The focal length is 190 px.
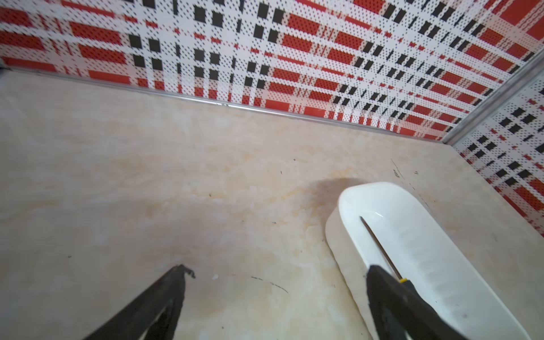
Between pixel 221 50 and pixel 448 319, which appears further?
pixel 221 50

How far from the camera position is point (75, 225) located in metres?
0.209

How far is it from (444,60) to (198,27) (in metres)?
0.603

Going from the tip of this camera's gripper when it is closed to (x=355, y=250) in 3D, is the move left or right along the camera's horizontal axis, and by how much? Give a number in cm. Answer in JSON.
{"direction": "right", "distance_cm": 9.3}

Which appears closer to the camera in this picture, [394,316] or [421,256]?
[394,316]

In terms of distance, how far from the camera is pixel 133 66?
0.381 meters

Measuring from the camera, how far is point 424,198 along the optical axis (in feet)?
1.379

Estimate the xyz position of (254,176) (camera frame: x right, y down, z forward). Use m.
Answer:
(-0.033, 0.013, 0.326)

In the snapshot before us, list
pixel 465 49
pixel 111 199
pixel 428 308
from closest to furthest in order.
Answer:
pixel 428 308 → pixel 111 199 → pixel 465 49

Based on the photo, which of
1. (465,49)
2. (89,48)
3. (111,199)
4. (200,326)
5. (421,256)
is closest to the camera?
(200,326)

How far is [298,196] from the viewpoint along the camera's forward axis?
0.325 metres

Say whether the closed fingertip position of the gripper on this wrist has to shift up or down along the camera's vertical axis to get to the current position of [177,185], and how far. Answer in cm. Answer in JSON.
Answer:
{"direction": "up", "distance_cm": 2.8}

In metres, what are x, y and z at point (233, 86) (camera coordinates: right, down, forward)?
(-0.096, -0.181, 0.452)

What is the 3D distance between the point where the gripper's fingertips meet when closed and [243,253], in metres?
0.158

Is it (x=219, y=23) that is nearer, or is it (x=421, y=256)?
(x=421, y=256)

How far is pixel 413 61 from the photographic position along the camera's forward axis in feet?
1.590

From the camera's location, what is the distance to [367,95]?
1.758 feet

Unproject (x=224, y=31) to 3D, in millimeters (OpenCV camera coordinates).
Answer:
(-96, -250, 371)

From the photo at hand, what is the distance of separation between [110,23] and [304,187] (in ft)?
1.415

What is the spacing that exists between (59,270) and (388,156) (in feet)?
1.970

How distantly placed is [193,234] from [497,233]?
24.46 inches

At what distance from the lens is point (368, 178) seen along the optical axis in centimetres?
41.0

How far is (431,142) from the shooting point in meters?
0.631

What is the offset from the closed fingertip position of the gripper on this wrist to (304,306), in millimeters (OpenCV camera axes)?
(37, 99, 126)

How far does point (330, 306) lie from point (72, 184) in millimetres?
347

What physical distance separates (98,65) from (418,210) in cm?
62.2

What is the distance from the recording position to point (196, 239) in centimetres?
23.5
